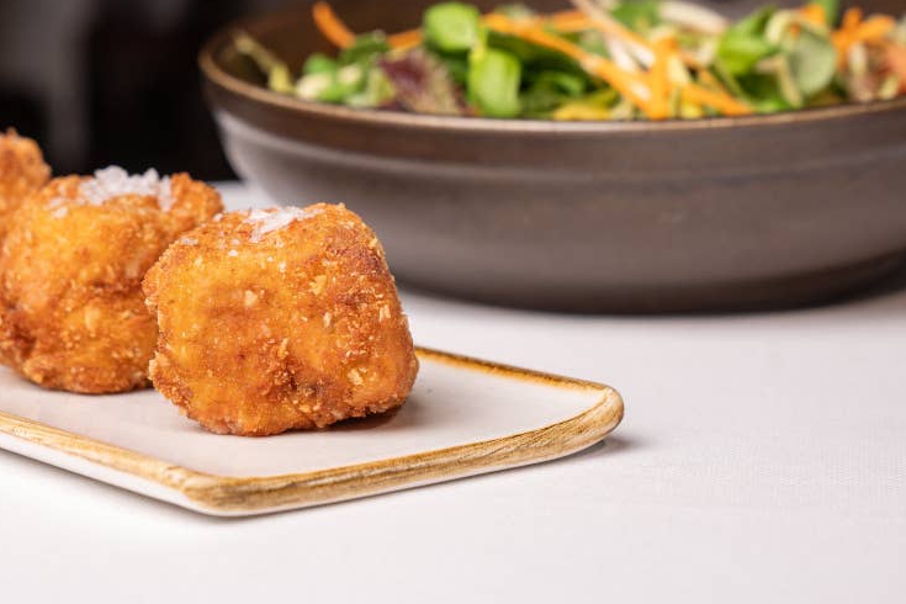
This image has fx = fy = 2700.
What's the range from the camera to the fried croquette at pixel (280, 322)?
471 millimeters.
What's the range from the camera to the spot at pixel (175, 196)?
521 millimeters.
What's the range from the camera to the spot at pixel (171, 295)?
476 millimeters.
What's the range from the camera to the spot at pixel (504, 253)?
548 millimeters.
What's the range from the camera to the spot at pixel (75, 248)?
505 millimeters.
how far apart the spot at pixel (75, 248) and the fried croquette at pixel (280, 322)
52 millimeters.
Calculate the distance from the spot at pixel (504, 253) to the spot at pixel (175, 196).
72 millimeters.
